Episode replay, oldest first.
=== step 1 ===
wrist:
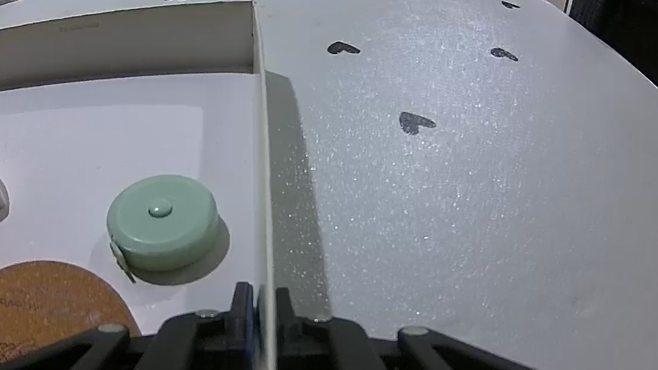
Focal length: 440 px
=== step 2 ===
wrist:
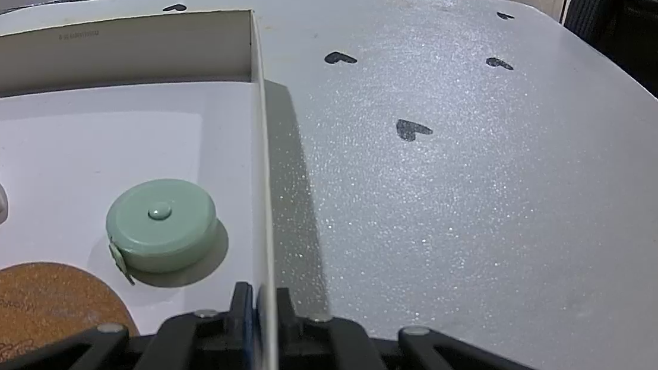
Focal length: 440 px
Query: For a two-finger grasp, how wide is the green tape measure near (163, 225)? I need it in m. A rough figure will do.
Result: 0.05 metres
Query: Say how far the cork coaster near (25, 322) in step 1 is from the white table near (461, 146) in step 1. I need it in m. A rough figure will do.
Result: 0.26 metres
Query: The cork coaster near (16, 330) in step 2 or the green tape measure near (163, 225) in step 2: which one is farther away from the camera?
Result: the green tape measure
